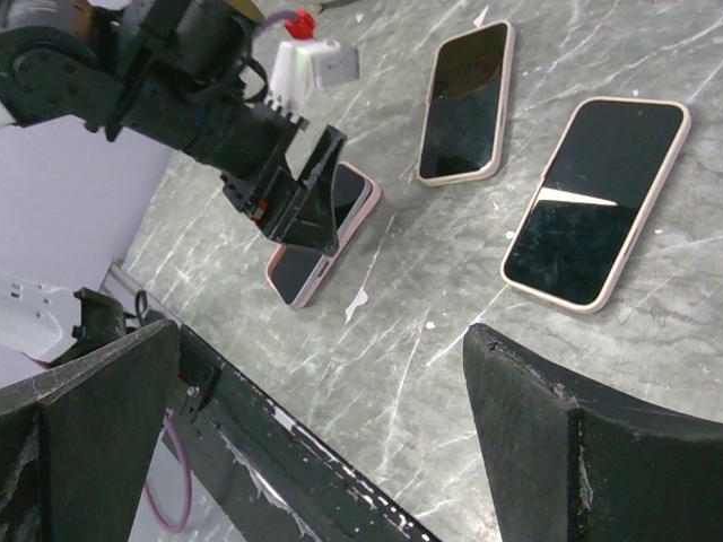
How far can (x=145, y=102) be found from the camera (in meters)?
0.31

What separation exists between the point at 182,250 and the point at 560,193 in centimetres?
51.6

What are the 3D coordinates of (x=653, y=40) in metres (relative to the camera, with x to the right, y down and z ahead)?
(0.210, -0.166, 0.359)

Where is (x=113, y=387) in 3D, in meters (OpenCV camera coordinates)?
(-0.054, 0.026, 0.104)

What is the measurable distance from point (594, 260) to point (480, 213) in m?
0.10

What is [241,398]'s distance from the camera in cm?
51.6

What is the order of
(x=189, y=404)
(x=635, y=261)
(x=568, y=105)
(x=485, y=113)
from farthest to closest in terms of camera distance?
(x=189, y=404), (x=485, y=113), (x=568, y=105), (x=635, y=261)

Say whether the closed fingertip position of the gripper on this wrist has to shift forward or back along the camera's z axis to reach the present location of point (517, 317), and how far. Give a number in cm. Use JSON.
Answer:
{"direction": "forward", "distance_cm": 21.1}

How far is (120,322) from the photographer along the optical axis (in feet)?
1.74

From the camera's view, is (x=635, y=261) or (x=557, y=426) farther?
(x=635, y=261)

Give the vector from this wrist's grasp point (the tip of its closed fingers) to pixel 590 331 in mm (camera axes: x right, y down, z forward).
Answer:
(162, 22, 178)

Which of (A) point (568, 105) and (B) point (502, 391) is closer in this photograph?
(B) point (502, 391)

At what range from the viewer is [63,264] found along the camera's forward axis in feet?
2.50

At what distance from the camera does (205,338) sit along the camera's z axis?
1.931ft

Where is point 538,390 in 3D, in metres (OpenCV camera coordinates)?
(0.033, 0.022, 0.093)

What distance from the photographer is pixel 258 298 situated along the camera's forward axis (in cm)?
54.9

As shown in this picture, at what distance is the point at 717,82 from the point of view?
1.064ft

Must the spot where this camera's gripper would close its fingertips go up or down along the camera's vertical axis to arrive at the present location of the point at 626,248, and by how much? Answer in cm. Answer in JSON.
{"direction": "up", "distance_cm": 3.2}

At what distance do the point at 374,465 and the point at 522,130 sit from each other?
297mm

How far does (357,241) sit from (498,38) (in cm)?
21.9

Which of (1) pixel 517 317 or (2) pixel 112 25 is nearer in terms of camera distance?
(2) pixel 112 25

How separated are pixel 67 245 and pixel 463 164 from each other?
2.131ft

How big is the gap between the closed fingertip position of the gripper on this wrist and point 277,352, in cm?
36.8

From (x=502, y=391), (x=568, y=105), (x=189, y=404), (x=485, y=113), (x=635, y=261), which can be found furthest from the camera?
(x=189, y=404)

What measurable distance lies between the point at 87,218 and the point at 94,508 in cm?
77.8

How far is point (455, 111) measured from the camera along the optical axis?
1.426ft

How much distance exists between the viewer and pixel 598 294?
0.32 metres
